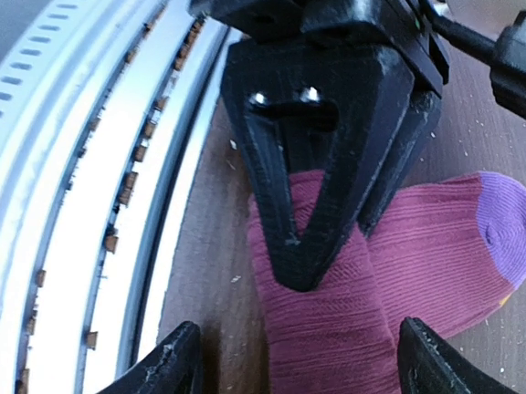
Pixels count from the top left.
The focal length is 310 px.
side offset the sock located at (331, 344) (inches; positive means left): -0.4
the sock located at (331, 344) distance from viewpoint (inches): 3.4
